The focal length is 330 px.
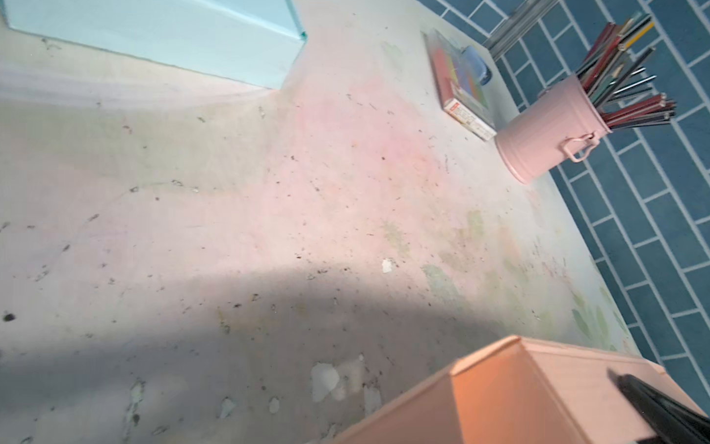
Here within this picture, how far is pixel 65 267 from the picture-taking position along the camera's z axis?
5.17 inches

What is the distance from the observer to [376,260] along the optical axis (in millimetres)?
249

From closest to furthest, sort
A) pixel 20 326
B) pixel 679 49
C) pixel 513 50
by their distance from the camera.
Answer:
pixel 20 326, pixel 679 49, pixel 513 50

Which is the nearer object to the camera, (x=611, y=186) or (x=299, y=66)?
(x=299, y=66)

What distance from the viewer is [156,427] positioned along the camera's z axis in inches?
4.81

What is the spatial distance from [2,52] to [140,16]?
0.062 metres

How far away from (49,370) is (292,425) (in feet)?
0.336

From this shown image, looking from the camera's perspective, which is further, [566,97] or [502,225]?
[566,97]

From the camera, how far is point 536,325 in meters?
0.364

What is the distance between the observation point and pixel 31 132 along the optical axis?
5.85 inches

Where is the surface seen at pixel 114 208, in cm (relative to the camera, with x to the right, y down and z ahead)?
(-11.4, -0.5, 15.4)

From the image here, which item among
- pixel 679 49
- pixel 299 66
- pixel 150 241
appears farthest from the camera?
pixel 679 49

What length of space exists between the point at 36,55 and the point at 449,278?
301mm

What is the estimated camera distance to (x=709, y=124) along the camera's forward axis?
57.1 cm

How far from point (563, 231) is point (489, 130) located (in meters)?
0.225

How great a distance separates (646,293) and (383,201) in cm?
61.8

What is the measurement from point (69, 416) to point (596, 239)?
80.9 cm

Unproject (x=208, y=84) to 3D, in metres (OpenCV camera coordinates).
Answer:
(-0.097, -0.081, 0.227)

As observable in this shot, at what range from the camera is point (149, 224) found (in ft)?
0.525

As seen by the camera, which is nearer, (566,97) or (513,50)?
(566,97)

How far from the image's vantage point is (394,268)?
25.7 centimetres

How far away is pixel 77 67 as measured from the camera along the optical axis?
6.96 inches

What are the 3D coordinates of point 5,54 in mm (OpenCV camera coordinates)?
(-161, -71, 159)
